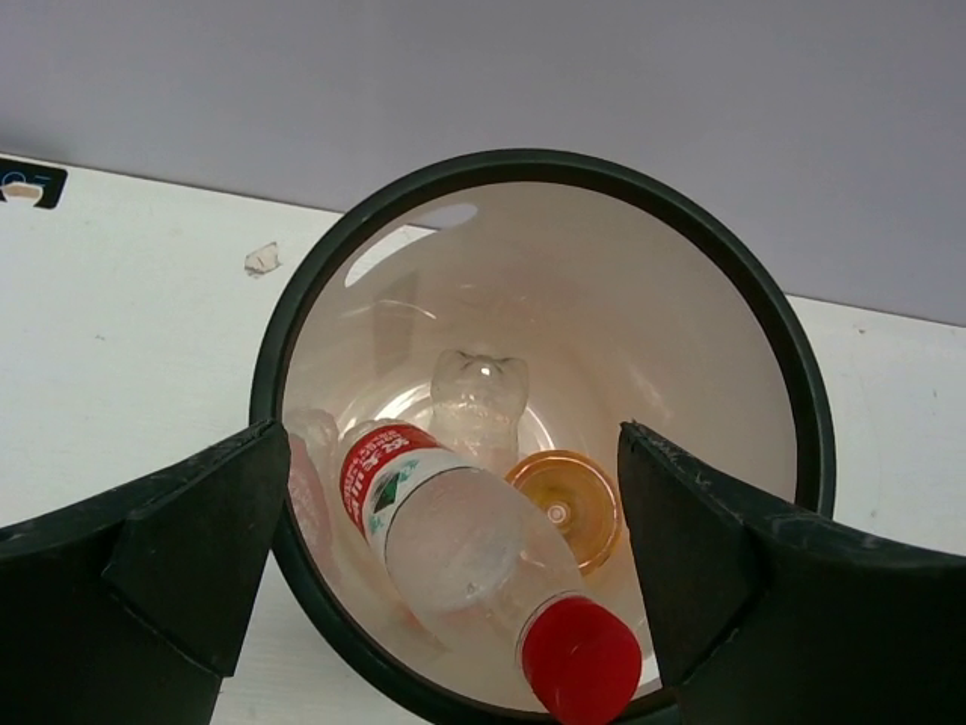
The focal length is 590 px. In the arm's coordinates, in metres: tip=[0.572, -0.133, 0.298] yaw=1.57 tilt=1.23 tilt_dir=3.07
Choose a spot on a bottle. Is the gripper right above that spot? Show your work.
Bottle: pixel (565, 642)
Where the gripper would land: (387, 522)
Gap right in the picture: about 0.031 m
Gap up in the picture: about -0.049 m
Picture right, in the arm's axes = (cos(yaw), sin(yaw)) = (cos(1.57), sin(1.57)) = (0.001, 1.000)
Picture up, in the arm's axes = (-sin(yaw), cos(yaw)) = (-1.000, 0.001)
Move = gap right * picture right + gap up * picture up = 0.031 * (0.001, 1.000) + (-0.049) * (-1.000, 0.001) = (0.049, 0.031) m
Target = tip + move = (0.572, -0.133) + (0.049, 0.031) = (0.621, -0.102) m
Distance to move = sqrt(0.049^2 + 0.031^2) = 0.058 m
Lined up (within 0.02 m)? 0.058 >= 0.02, so no
